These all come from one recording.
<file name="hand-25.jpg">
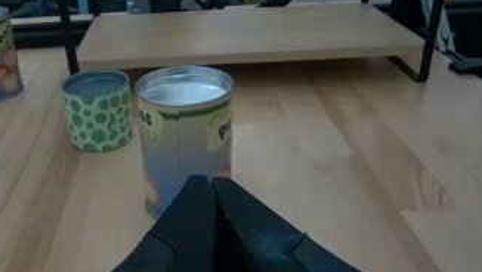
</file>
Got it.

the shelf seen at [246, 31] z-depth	62.3 cm
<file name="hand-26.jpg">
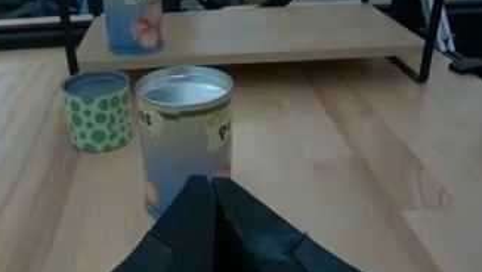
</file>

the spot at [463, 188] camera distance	40.7 cm
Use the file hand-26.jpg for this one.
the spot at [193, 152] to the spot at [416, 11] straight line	58.3 cm
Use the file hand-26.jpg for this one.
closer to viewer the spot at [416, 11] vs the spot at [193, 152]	The spot at [193, 152]
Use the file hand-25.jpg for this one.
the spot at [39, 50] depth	70.4 cm
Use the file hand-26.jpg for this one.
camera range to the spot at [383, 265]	32.9 cm
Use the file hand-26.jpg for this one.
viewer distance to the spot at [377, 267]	32.7 cm
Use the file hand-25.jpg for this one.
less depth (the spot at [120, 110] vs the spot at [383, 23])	The spot at [120, 110]
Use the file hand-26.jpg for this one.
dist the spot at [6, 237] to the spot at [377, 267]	26.1 cm
